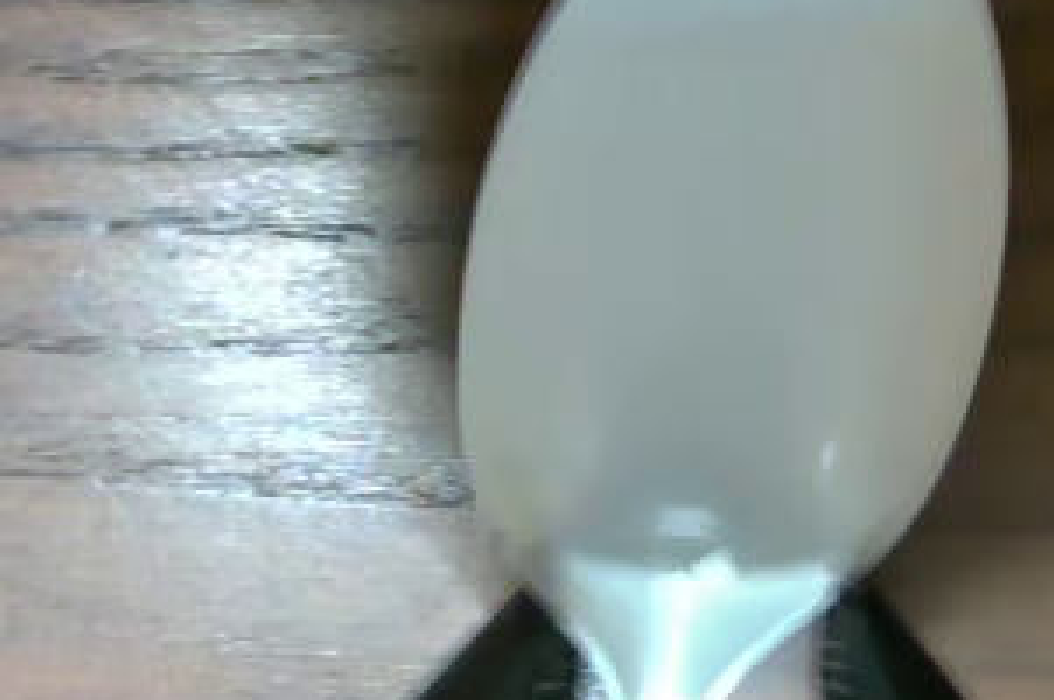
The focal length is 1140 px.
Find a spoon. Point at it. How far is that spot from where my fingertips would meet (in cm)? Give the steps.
Where the fingertips would meet: at (687, 671), depth: about 9.5 cm
Spoon: at (726, 306), depth: about 7.6 cm
Ahead = object depth - fingertip depth = 7.6 - 9.5 = -1.9 cm
Right of the fingertips: about 0.3 cm
Down from the fingertips: about -3.1 cm
Distance = sqrt(ahead^2 + right^2 + down^2) = sqrt((-1.9)^2 + 0.3^2 + (-3.1)^2) = 3.6 cm
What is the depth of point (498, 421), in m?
0.080
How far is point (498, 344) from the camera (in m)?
0.078
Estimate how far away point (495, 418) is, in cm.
8.0
